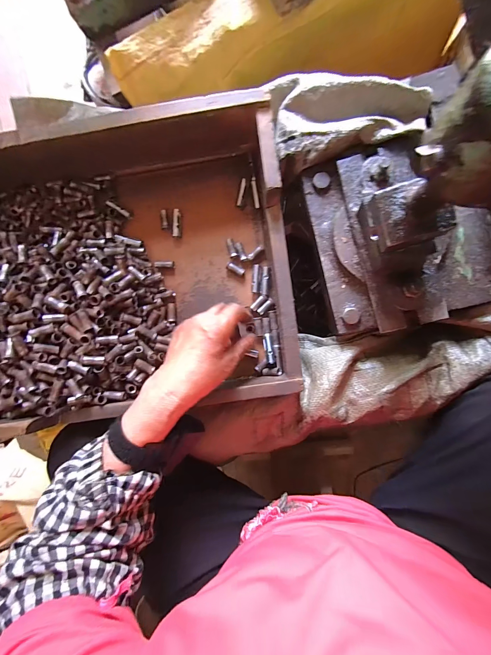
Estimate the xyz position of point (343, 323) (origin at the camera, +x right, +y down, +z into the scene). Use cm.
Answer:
(11.8, -0.5, 35.9)

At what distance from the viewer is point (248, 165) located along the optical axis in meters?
0.397

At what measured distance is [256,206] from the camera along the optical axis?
0.395m

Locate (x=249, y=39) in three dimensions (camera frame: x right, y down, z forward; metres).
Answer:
(0.005, -0.407, 0.419)

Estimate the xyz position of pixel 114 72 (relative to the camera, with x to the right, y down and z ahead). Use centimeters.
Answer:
(-18.9, -36.7, 42.7)

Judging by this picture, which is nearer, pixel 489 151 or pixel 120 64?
pixel 489 151

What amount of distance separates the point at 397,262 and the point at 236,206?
0.217 meters

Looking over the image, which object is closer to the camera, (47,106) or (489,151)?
(489,151)

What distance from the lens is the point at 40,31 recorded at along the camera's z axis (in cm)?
85.9

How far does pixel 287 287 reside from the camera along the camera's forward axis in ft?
1.140

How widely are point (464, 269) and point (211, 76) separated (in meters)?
0.445

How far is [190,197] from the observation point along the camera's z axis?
1.355ft

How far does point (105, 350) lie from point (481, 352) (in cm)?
45.2

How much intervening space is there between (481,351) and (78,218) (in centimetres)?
53.3

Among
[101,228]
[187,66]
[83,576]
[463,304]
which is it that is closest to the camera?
[83,576]

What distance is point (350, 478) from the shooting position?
747 mm

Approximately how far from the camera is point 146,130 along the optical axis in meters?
0.431

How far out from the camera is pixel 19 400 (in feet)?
1.110

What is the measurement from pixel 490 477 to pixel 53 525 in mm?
433

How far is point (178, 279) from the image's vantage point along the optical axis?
406mm

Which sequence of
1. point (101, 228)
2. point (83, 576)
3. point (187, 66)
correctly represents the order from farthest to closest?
point (187, 66) > point (101, 228) > point (83, 576)

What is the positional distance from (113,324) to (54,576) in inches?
9.64

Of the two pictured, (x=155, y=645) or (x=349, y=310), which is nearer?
(x=155, y=645)
